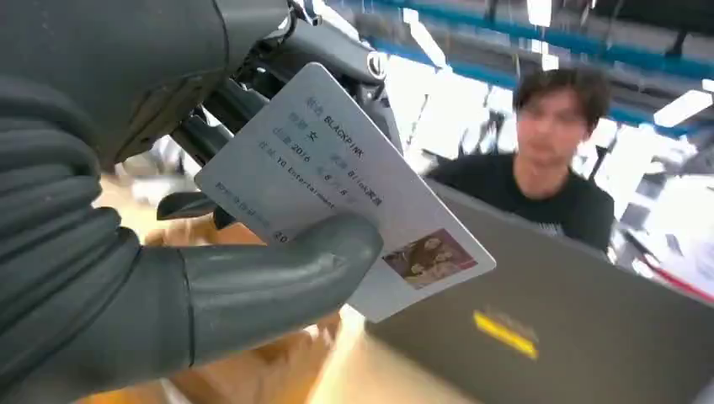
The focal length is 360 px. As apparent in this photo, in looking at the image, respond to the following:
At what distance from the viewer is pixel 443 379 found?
1.519 feet

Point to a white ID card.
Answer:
[336,189]
